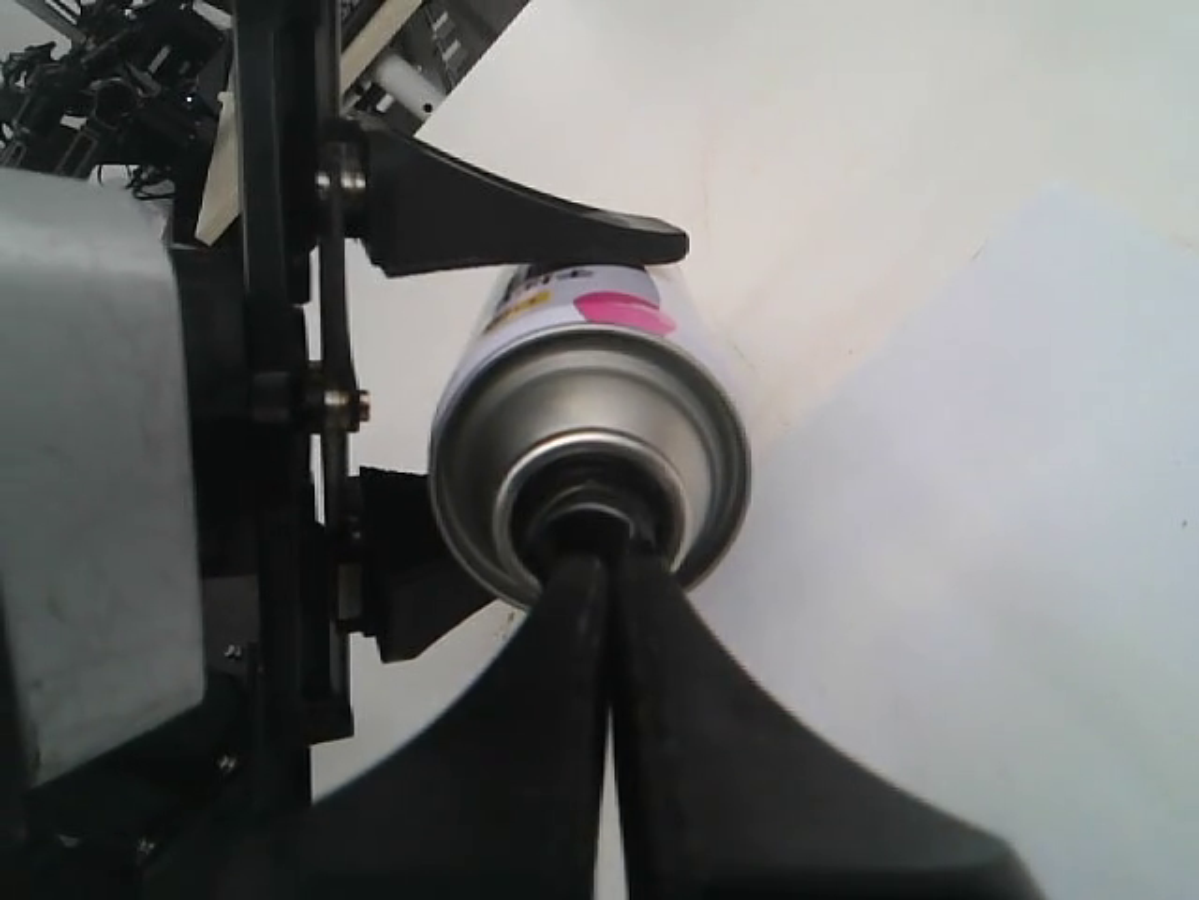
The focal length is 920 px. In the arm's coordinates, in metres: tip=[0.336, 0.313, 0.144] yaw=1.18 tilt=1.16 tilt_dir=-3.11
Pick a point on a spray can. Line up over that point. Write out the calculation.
Spray can: at (589, 398)
Where the gripper would land: (1062, 864)
Error right in the picture ≈ -0.003 m
Error up in the picture ≈ 0.045 m
Picture right, in the arm's axes = (cos(yaw), sin(yaw)) = (cos(1.18), sin(1.18)) = (0.381, 0.925)
Picture up, in the arm's axes = (-sin(yaw), cos(yaw)) = (-0.925, 0.381)
Move = error right × picture right + error up × picture up = -0.003 × (0.381, 0.925) + 0.045 × (-0.925, 0.381) = (-0.043, 0.014) m
New position = tip + move = (0.336, 0.313) + (-0.043, 0.014) = (0.293, 0.327) m
Length of the move = √((-0.043)² + 0.014²) = 0.045 m
Lined up before the move (within 0.02 m)? 0.045 ≥ 0.02, so no
